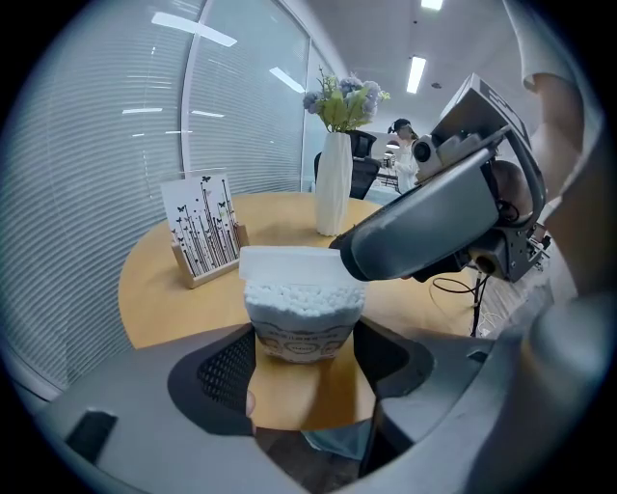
What's the depth of the cotton swab container seen at (301, 309) in this frame? Tell me briefly.
Approximately 2.5 inches.
How far away from the viewer does the spot at pixel (311, 149) sit? Answer in a sentence.
The camera is 59.4 inches from the spot at pixel (311, 149).
What's the distance from my viewpoint to the spot at pixel (253, 291)? Tell me briefly.
Approximately 2.6 inches.
Is the spot at pixel (222, 161) nearer the camera than the spot at pixel (362, 184), or is it the reverse? Answer in a sentence.
The spot at pixel (222, 161) sits closer.
Looking at this photo, what's the depth of the spot at pixel (333, 116)? Tell me briefly.
Roughly 8.0 inches from the viewpoint.
distance the cotton swab container seen at (301, 309) and the spot at pixel (362, 184)
Tell me briefly.
roughly 46.4 inches
